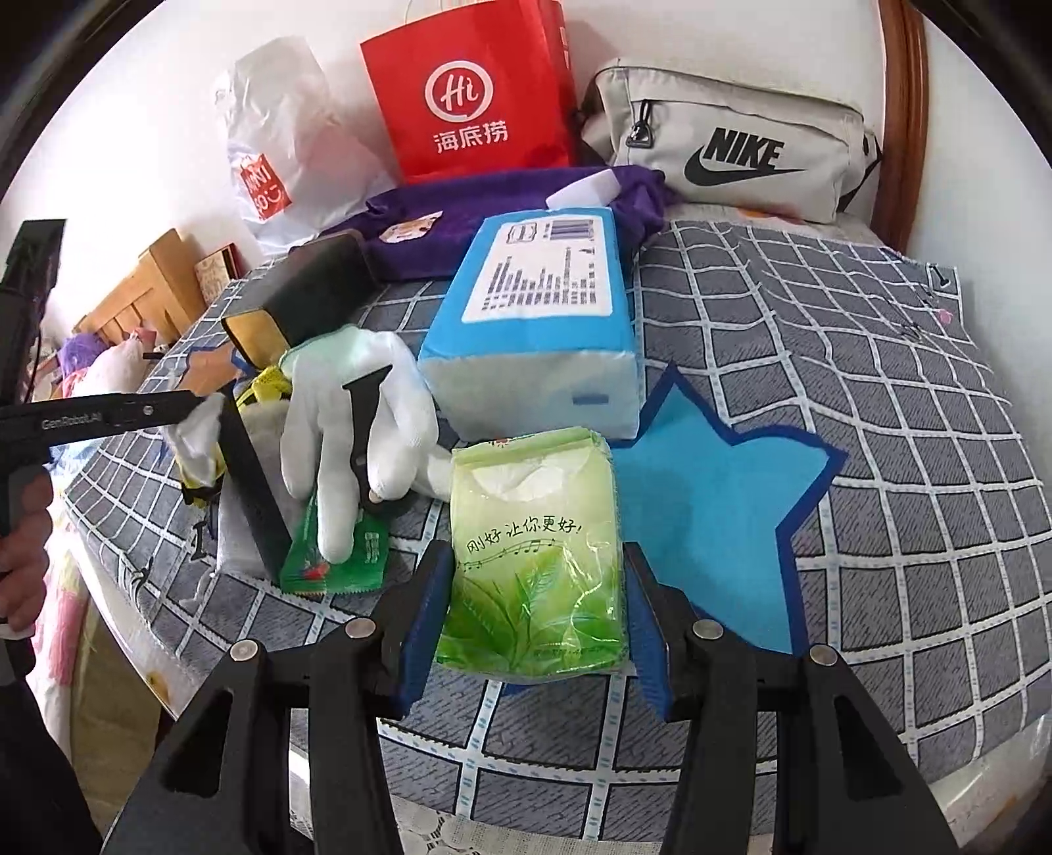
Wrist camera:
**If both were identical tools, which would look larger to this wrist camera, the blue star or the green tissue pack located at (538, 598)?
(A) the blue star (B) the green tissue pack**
(B)

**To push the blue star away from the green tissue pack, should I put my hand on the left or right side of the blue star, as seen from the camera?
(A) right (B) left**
(B)

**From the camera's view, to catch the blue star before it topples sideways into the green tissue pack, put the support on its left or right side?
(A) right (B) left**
(B)

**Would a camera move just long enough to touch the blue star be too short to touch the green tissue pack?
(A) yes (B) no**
(B)

